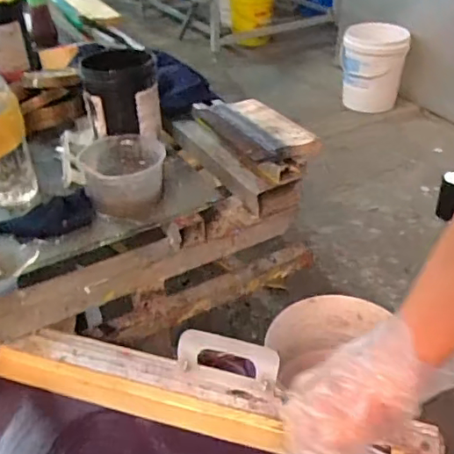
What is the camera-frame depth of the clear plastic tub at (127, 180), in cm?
74.0
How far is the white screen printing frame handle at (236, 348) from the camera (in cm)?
63.0
